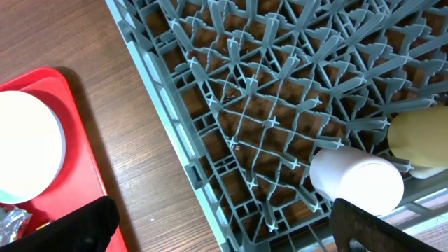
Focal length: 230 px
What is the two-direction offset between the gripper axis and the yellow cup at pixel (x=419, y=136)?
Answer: To line the gripper up with the yellow cup at pixel (x=419, y=136) in its own frame, it should move 8.6 in to the right and 1.7 in down.
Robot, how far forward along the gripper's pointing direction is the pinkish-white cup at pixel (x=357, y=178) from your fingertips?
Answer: 4.1 in along the approach axis.
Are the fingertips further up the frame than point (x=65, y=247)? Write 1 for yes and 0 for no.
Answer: 1.
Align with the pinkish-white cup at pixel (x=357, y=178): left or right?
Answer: Right, no doubt.
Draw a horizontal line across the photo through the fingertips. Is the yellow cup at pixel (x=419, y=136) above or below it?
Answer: In the photo, the yellow cup at pixel (x=419, y=136) is above the fingertips.
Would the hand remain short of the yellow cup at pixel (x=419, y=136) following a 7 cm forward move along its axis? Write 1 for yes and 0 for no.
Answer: 1
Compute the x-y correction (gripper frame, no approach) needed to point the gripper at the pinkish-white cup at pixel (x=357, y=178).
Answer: It's 5.1 in to the right and 2.5 in down.
